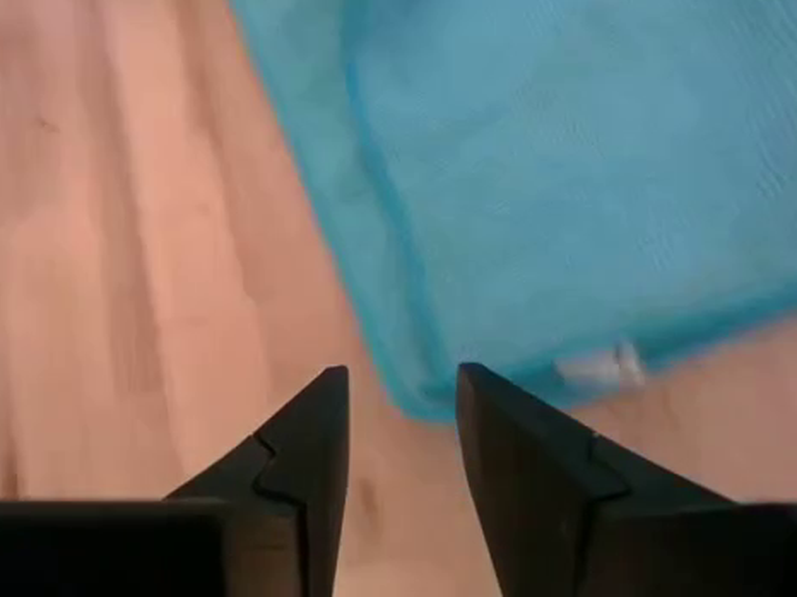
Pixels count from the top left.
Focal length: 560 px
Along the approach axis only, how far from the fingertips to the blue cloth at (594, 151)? roughly 70 mm
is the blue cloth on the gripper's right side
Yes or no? yes
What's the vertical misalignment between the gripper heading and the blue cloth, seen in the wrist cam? 37 mm up
